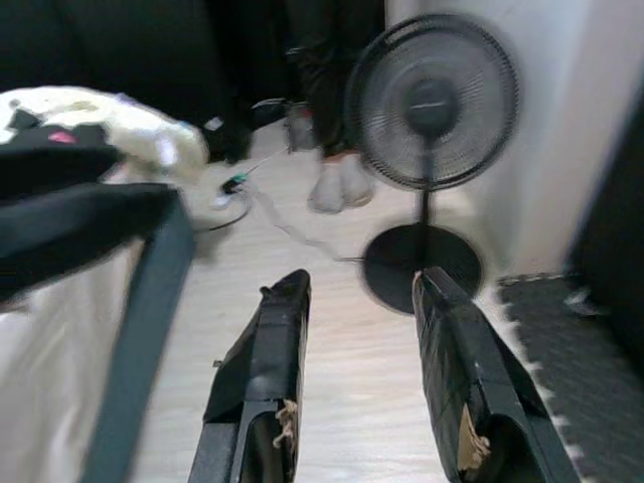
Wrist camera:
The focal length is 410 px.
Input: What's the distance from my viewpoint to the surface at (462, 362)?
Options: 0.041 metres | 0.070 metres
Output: 0.070 metres
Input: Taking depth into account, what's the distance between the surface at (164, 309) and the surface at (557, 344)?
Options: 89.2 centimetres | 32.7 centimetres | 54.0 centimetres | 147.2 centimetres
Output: 89.2 centimetres
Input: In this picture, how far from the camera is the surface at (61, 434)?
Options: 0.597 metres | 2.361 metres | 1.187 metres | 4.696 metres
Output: 0.597 metres
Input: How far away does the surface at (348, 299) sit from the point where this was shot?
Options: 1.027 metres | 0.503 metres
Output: 1.027 metres
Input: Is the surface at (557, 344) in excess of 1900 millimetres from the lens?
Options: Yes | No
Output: No
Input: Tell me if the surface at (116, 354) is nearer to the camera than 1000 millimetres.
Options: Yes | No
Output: Yes
